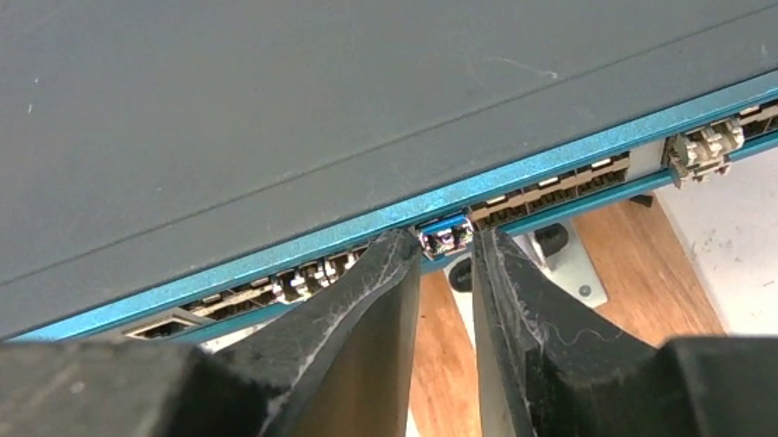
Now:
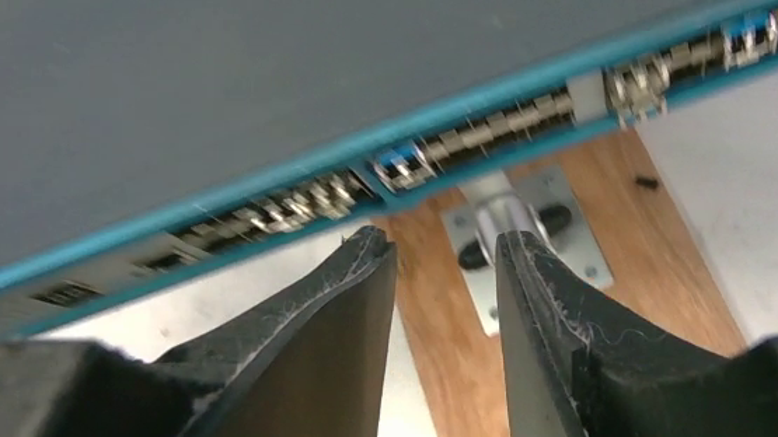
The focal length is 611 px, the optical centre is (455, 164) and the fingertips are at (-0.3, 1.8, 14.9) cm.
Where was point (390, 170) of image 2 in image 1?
[431, 239]
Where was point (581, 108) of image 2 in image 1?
[634, 164]
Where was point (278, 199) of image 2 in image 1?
[300, 269]
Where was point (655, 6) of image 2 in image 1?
[735, 67]
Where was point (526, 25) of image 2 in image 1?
[587, 82]
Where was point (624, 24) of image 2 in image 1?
[703, 89]
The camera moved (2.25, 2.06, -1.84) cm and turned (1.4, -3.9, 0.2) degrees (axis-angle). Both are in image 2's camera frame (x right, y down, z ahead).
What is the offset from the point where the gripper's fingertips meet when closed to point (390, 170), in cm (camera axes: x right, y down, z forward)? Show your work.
In image 1: (431, 239)
Lens distortion: small
With the camera's turn undone = (431, 239) rotated by (-1.4, 3.9, -0.2) degrees = (473, 254)
Disparity in y = 254 - 170 = 84 px
Pixels from centre = 254 - 164 = 90 px
Depth = (focal length * move down - pixels from centre * move ahead) / disparity = (611 * 2.06 - 90 * (-1.84)) / 84 = (1258.66 - (-165.6)) / 84 = 1424.26 / 84 = 17.0 cm
Right of the camera = (x - centre x) * depth / focal length = (390 - 455) * 17.0 / 611 = -1.8 cm
Down from the camera = (y - centre y) * depth / focal length = (170 - 164) * 17.0 / 611 = 0.2 cm
Offset = (right, down, depth) - fingertips = (-1.8, 0.2, 17.0) - (-0.3, 1.8, 14.9) = (-1.5, -1.6, 2.1) cm
Would closing now pinch that exact spot? no
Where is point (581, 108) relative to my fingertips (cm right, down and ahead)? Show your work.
In image 1: (634, 164)
Lens distortion: small
With the camera's turn undone = (634, 164) rotated by (-1.4, 3.9, -0.2) degrees = (680, 178)
Disparity in x = 680 - 581 = 99 px
Pixels from centre = 680 - 455 = 225 px
Depth = (focal length * move right - pixels from centre * move ahead) / disparity = (611 * 2.25 - 225 * (-1.84)) / 99 = (1374.75 - (-414)) / 99 = 1788.75 / 99 = 18.1 cm
Right of the camera = (x - centre x) * depth / focal length = (581 - 455) * 18.1 / 611 = 3.7 cm
Down from the camera = (y - centre y) * depth / focal length = (108 - 164) * 18.1 / 611 = -1.7 cm
Offset = (right, down, depth) - fingertips = (3.7, -1.7, 18.1) - (-0.3, 1.8, 14.9) = (4.0, -3.5, 3.2) cm
Would closing now pinch that exact spot? no
